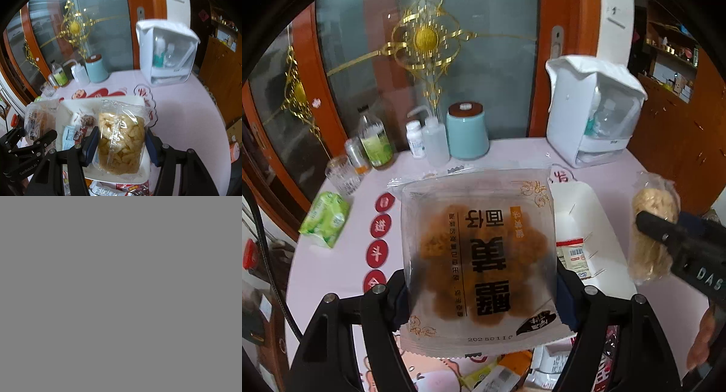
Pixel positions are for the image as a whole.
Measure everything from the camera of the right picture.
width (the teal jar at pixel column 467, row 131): 0.096 m
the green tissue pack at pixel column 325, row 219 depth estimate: 0.316 m
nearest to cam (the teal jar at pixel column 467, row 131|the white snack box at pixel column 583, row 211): the white snack box
